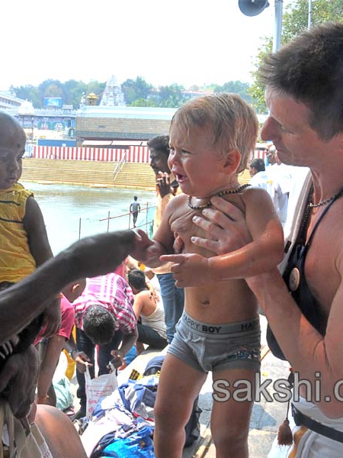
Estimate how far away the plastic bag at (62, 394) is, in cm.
425.8
